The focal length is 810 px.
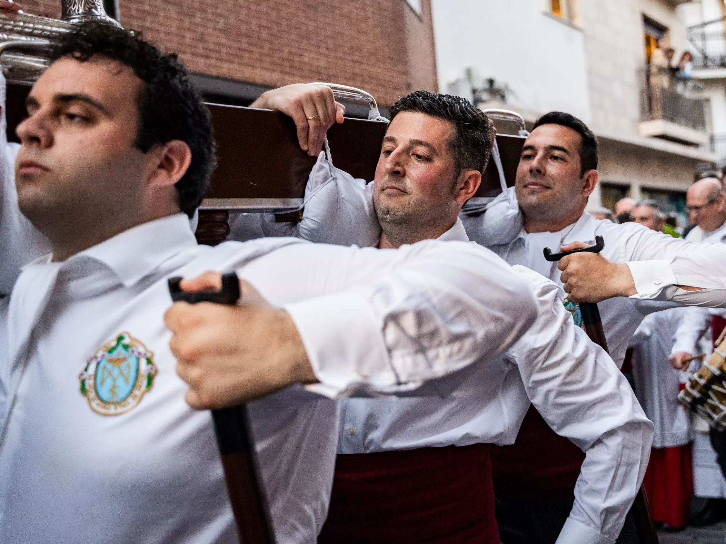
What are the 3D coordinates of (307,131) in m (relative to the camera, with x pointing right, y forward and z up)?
(-0.13, 1.91, 0.33)

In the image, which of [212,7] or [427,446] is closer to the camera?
[427,446]

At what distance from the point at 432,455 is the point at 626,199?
281 inches

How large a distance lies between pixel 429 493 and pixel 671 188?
588 inches

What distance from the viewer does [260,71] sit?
22.1 feet

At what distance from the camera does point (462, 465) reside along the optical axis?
6.74ft

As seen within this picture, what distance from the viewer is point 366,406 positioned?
2.04m

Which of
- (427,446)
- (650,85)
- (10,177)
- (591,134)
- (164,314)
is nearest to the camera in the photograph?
(164,314)

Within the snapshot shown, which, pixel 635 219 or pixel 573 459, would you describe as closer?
pixel 573 459

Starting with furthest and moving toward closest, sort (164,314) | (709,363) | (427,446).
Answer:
(709,363) > (427,446) > (164,314)

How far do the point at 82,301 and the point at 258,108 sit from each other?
694 mm

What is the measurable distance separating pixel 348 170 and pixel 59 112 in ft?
3.24

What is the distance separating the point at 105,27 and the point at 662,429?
13.9ft

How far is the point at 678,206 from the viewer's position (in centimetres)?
1618

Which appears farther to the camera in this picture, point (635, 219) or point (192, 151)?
point (635, 219)

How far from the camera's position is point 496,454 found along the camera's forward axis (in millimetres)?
2582

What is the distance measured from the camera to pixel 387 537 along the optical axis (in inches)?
79.3

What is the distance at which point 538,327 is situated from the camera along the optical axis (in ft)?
6.79

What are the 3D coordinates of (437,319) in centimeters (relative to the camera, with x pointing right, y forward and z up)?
(10, 106, -6)

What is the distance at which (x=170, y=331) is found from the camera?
129cm

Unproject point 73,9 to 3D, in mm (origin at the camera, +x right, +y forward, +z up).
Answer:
(-668, 1907, 606)

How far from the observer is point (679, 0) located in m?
16.3

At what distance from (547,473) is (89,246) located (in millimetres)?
1662
